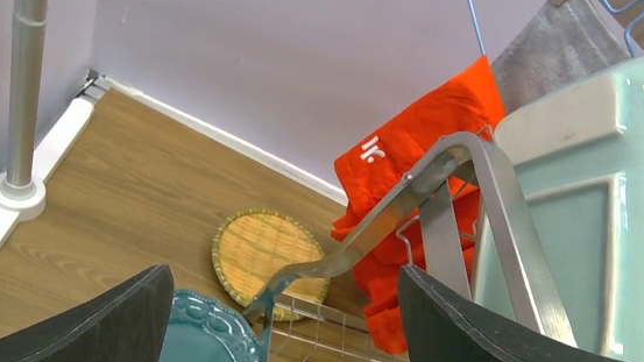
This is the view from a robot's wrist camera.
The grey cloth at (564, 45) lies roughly 17.6 inches from the fingertips.
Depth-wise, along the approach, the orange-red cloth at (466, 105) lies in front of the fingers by 12.7 inches.
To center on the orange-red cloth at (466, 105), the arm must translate right.
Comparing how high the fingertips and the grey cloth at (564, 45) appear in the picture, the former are lower.
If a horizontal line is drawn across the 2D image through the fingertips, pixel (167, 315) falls below it.
